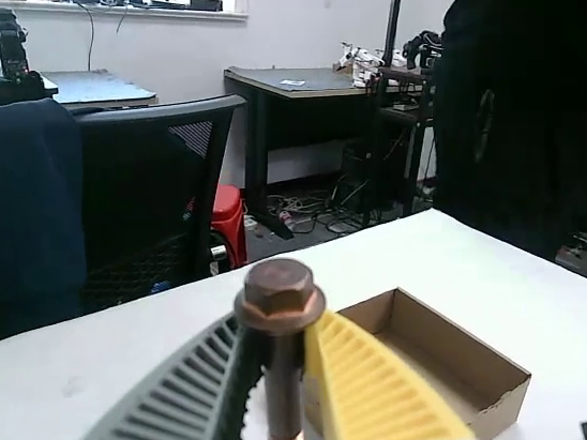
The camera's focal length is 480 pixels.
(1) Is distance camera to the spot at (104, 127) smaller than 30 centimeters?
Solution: No.
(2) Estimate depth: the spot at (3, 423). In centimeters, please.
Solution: 48.1 centimeters.
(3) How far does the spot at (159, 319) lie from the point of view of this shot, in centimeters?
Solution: 63.6 centimeters.
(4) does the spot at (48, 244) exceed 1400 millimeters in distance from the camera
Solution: No.
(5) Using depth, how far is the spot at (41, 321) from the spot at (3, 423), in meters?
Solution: 0.270 meters.
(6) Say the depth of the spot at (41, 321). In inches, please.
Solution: 28.8 inches.
